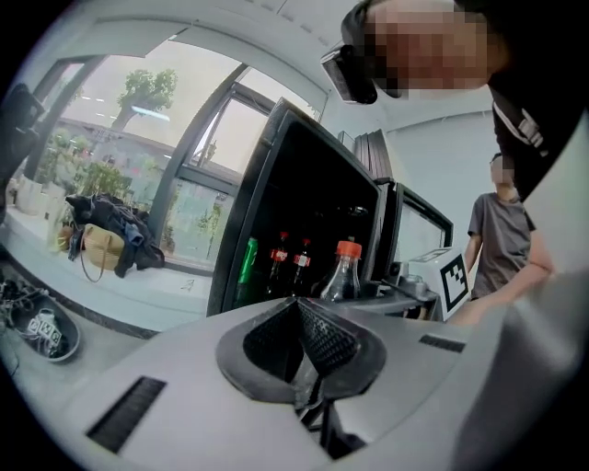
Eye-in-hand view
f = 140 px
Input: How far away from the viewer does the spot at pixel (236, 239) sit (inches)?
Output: Around 6.9 in.
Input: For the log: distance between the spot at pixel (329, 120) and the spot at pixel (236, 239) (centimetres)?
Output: approx 141.5 cm
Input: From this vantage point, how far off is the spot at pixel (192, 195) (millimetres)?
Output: Roughly 830 mm from the viewpoint.
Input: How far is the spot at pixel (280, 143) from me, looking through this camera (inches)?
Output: Looks like 7.7 in.
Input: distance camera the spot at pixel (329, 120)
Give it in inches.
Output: Estimated at 41.2 in.
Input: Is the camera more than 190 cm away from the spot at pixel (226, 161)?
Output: no
